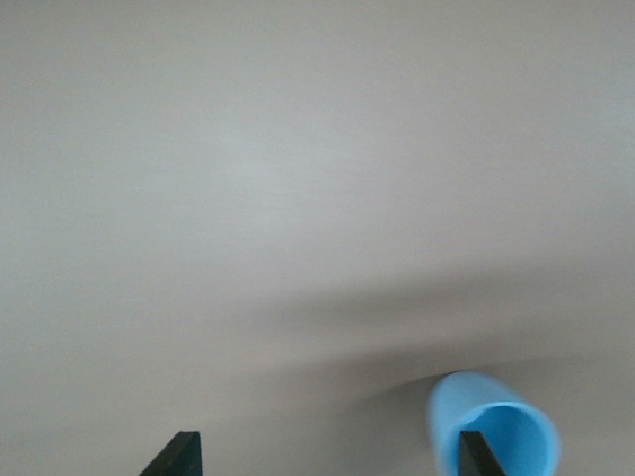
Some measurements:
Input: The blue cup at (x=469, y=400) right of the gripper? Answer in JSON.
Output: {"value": true}
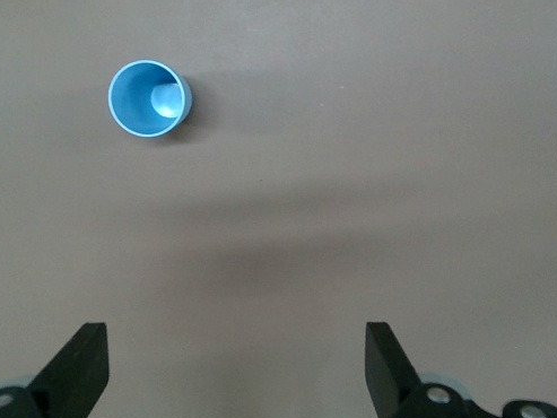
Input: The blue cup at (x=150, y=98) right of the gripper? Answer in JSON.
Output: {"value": false}
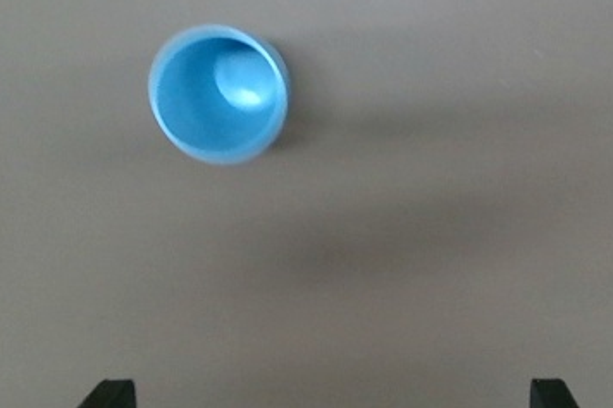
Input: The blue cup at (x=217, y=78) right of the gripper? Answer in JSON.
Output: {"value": false}
